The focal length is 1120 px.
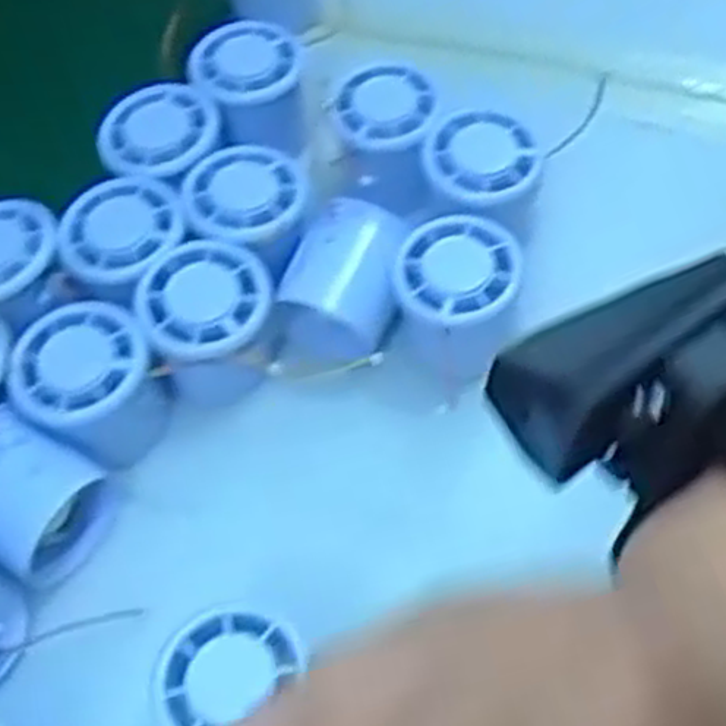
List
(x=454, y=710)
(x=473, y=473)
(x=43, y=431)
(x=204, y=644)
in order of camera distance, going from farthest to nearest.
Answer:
1. (x=473, y=473)
2. (x=43, y=431)
3. (x=204, y=644)
4. (x=454, y=710)

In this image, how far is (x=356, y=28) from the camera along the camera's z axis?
0.65 meters

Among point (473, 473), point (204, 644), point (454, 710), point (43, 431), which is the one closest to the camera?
point (454, 710)

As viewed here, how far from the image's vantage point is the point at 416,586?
533 mm

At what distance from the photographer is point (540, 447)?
0.25m

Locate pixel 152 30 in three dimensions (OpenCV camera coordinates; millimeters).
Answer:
(-262, -415, 1394)

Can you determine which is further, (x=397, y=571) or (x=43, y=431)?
(x=397, y=571)

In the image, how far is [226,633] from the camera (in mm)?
415

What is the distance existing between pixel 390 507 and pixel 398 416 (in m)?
0.04

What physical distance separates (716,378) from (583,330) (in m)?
0.03

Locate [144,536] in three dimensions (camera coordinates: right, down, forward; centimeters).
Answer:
(-9.7, 7.7, 51.8)

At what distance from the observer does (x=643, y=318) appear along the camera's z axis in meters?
0.25

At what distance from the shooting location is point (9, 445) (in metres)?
0.47

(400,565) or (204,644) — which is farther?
(400,565)

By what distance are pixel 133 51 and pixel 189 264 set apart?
1.01m

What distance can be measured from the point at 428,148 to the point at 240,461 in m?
0.17

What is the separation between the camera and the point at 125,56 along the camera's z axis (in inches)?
55.72

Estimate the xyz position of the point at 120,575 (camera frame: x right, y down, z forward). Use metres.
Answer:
(-0.107, 0.094, 0.518)

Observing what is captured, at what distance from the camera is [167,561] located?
1.715ft

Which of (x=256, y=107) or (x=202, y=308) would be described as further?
(x=256, y=107)

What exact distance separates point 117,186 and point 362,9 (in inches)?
8.80

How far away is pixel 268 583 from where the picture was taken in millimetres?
531

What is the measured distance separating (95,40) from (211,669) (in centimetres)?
112.2
